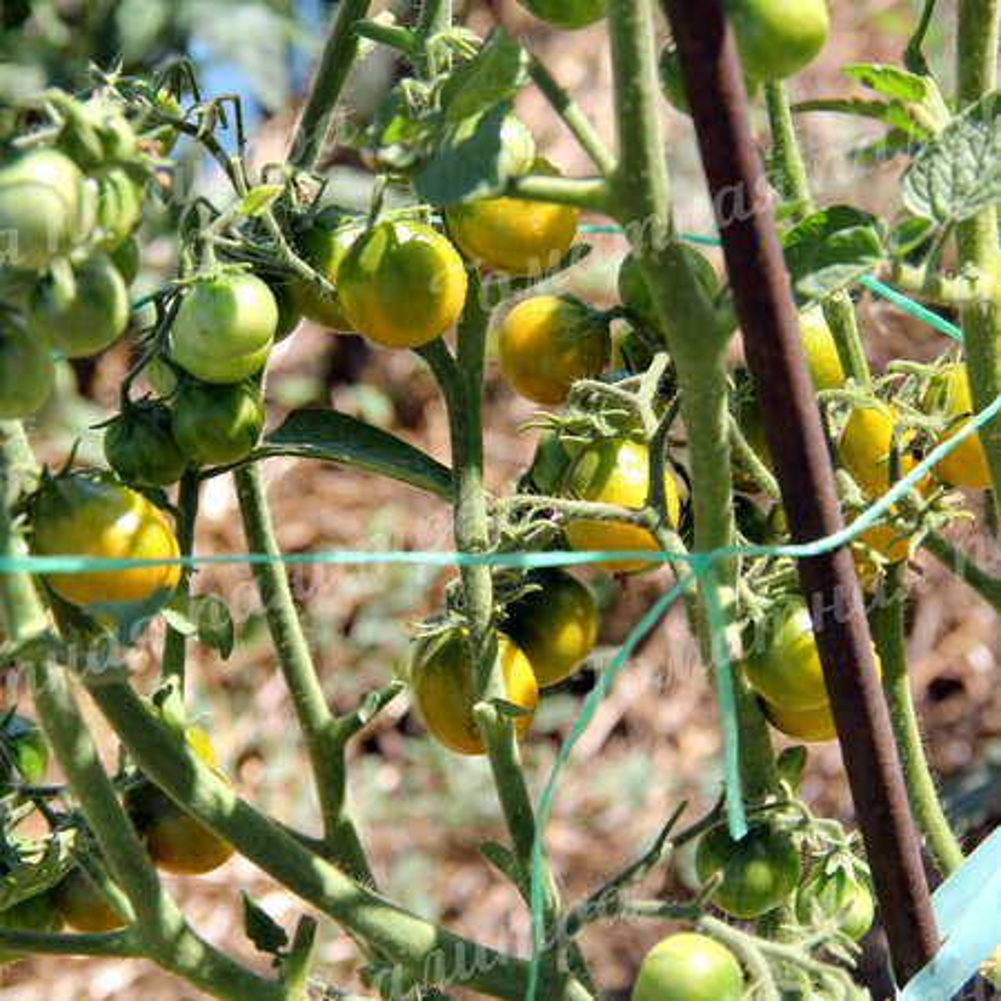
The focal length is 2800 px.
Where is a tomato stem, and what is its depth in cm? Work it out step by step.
Position in the image: (910, 726)
Opposite edges: (888, 568), (944, 875)
Size in the image = √((944 − 888)² + (875 − 568)²) = 312 px
True size ≈ 8.8 cm
Depth = focal length × true size ÷ size in the image = 2800 × 8.8 ÷ 312 = 79.0 cm
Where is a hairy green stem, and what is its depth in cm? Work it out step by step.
Position in the image: (301, 681)
Opposite edges: (243, 468), (363, 881)
Size in the image = √((363 − 243)² + (881 − 468)²) = 430 px
True size ≈ 12.1 cm
Depth = focal length × true size ÷ size in the image = 2800 × 12.1 ÷ 430 = 78.8 cm
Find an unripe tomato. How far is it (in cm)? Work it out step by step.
Position in the image: (103, 539)
Opposite edges: (34, 499), (176, 586)
Size in the image = √((176 − 34)² + (586 − 499)²) = 167 px
True size ≈ 4.0 cm
Depth = focal length × true size ÷ size in the image = 2800 × 4.0 ÷ 167 = 67.1 cm
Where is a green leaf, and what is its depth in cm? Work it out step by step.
Position in the image: (357, 448)
Opposite edges: (276, 428), (450, 477)
Size in the image = √((450 − 276)² + (477 − 428)²) = 181 px
True size ≈ 5.0 cm
Depth = focal length × true size ÷ size in the image = 2800 × 5.0 ÷ 181 = 77.3 cm
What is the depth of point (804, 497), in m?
0.651
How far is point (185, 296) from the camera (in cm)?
72.2
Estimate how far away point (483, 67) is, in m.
0.645
